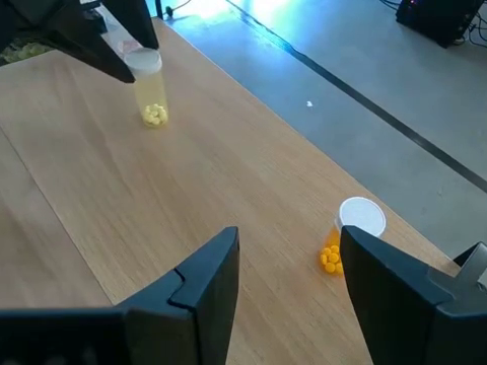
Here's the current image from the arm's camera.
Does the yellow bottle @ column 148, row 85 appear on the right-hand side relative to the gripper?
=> No.
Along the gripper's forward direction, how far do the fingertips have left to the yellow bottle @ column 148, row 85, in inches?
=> 6.8 in.
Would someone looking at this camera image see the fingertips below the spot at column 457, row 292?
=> No.
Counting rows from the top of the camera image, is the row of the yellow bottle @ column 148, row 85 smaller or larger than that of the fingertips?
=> Smaller.
